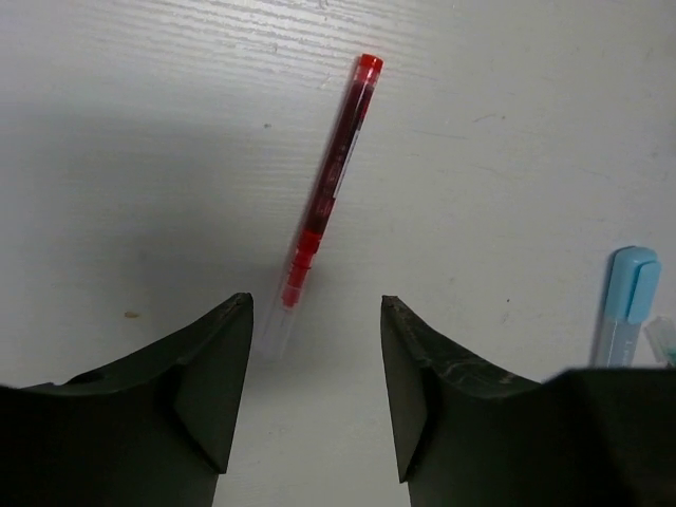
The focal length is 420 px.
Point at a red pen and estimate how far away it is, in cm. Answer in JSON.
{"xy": [370, 66], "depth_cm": 16.4}
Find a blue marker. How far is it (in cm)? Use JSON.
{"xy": [635, 275], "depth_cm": 23.8}
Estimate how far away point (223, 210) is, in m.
0.17
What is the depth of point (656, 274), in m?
0.24
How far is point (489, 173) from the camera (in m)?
0.20
